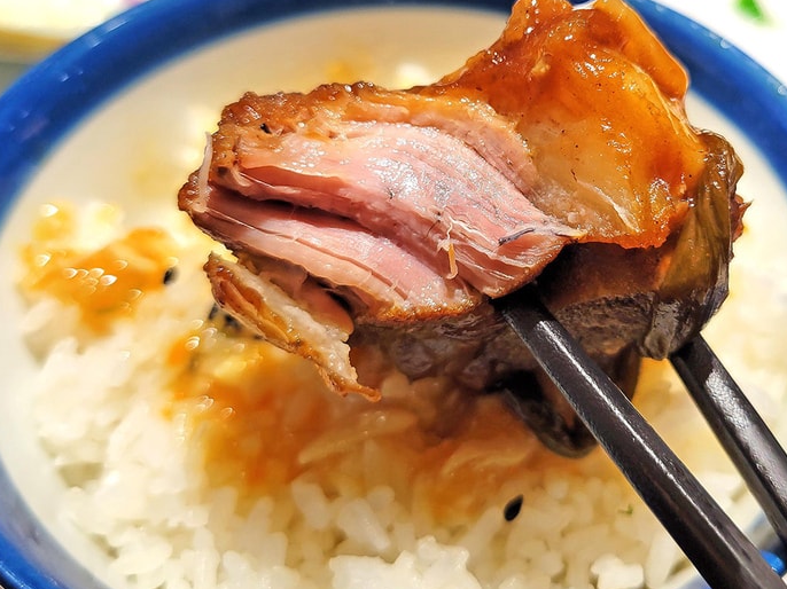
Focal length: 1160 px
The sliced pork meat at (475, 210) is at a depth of 12.9 cm.
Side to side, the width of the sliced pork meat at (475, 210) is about 6.0 cm.
